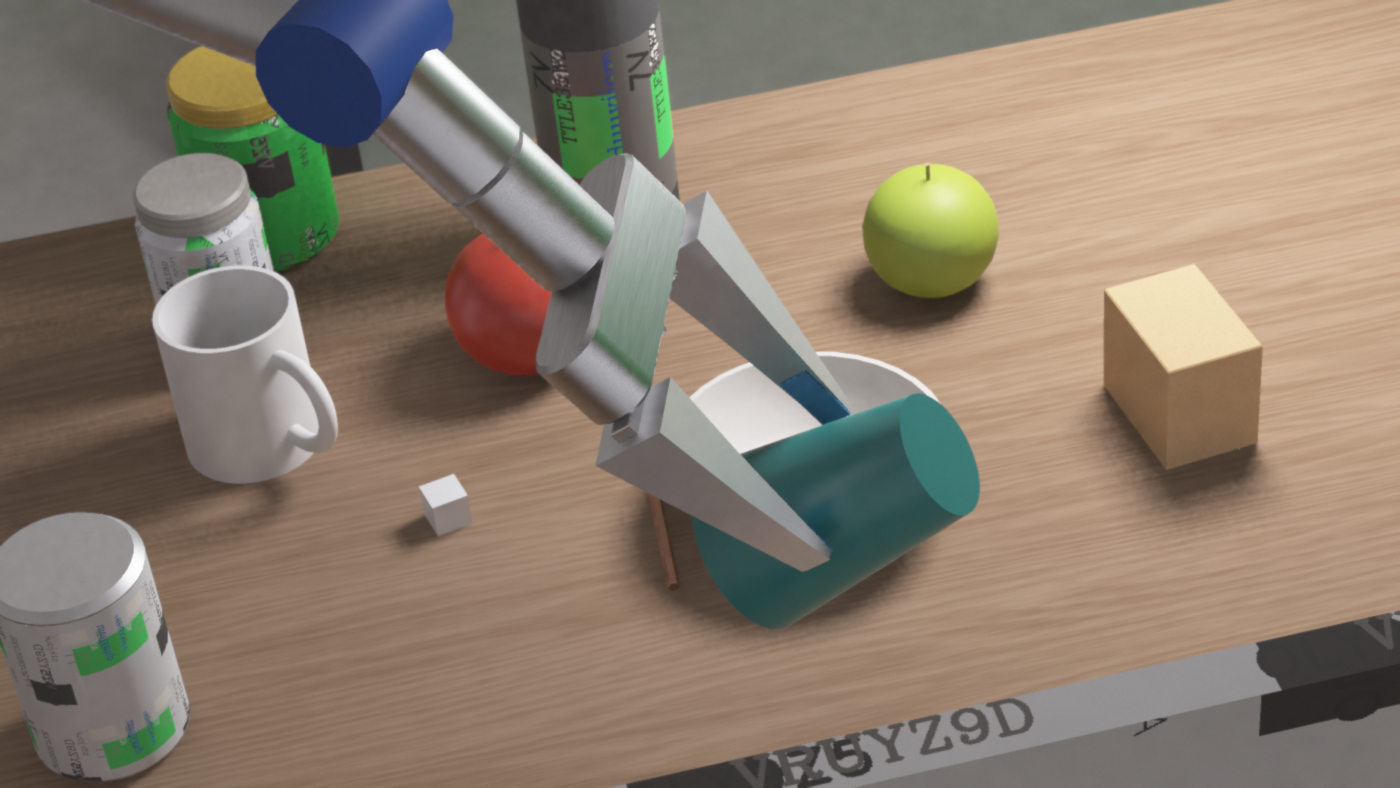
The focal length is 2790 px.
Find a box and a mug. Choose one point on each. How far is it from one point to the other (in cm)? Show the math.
Box: pixel (1181, 366), depth ~ 137.3 cm
Mug: pixel (244, 386), depth ~ 142.6 cm
Offset in the image plane ~ 46.9 cm
Depth offset = 142.6 - 137.3 = 5.3 cm
Total distance = sqrt(offset in the image plane**2 + depth offset**2) = sqrt(46.9**2 + 5.3**2) = 47.2 cm
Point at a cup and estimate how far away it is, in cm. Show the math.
Location: (849, 503)
Opposite edges: (710, 573), (955, 420)
Span in the image = sqrt((955 - 710)**2 + (573 - 420)**2) = 289 px
Physical span ~ 12.4 cm
Depth = focal length * physical span / span in the image = 2790 * 12.4 / 289 = 119.7 cm
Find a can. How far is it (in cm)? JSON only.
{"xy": [89, 647], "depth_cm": 124.9}
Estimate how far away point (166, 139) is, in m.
3.311
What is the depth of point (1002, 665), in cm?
131.5
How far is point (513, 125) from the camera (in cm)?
109.2
